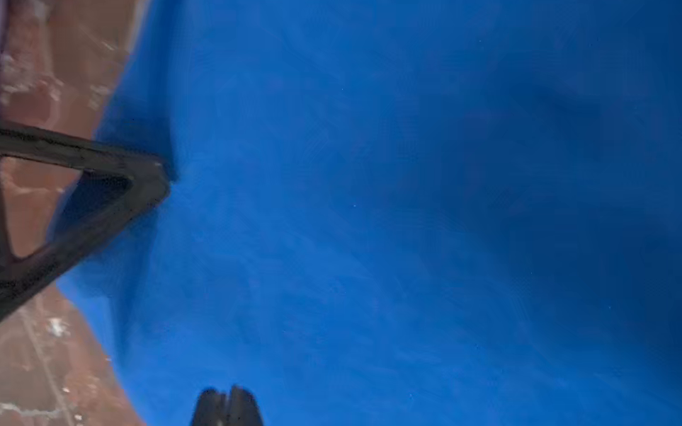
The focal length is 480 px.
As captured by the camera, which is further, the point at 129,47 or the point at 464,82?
the point at 129,47

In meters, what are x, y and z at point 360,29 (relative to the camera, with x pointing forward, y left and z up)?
(0.155, -0.006, 0.056)

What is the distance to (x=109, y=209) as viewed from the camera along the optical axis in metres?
0.157

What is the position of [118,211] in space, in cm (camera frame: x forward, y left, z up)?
(16.0, 7.9, 0.0)

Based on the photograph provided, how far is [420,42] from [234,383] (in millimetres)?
128

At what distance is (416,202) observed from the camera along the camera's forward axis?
0.516ft

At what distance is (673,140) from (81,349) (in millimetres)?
262

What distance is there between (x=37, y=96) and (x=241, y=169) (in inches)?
6.75

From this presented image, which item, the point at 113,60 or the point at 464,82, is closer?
the point at 464,82

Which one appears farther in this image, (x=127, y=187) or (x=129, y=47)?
(x=129, y=47)

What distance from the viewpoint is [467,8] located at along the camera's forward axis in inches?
5.91

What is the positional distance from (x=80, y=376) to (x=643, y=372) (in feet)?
0.799

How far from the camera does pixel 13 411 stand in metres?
0.280

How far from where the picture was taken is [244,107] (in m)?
0.165

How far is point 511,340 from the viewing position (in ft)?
0.514

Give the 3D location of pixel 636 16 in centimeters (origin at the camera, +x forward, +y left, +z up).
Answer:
(14.2, -7.5, 5.0)

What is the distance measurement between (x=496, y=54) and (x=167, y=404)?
167mm

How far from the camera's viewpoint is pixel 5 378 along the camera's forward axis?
28.2 centimetres

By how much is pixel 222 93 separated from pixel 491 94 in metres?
0.087

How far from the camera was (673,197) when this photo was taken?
0.144 m

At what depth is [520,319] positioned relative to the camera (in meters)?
0.155
